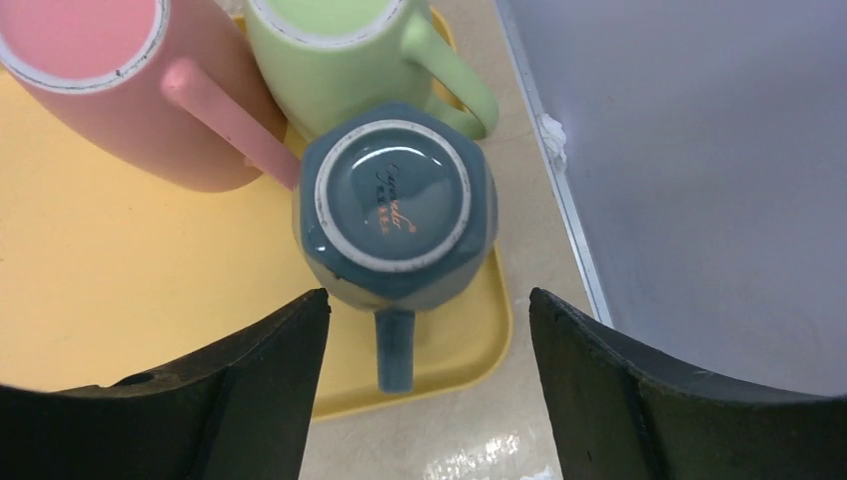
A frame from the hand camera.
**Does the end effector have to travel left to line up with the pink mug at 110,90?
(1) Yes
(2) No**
1

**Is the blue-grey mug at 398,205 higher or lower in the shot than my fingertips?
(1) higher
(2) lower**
1

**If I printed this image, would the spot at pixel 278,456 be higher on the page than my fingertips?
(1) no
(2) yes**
1

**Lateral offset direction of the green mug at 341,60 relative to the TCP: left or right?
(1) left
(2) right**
1

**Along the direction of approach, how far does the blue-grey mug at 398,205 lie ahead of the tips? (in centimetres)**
1.7 cm.

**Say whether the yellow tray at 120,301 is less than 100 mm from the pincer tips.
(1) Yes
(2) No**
2

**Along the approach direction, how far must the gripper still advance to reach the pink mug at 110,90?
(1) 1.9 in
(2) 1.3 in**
1

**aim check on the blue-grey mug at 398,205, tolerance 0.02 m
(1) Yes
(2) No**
2

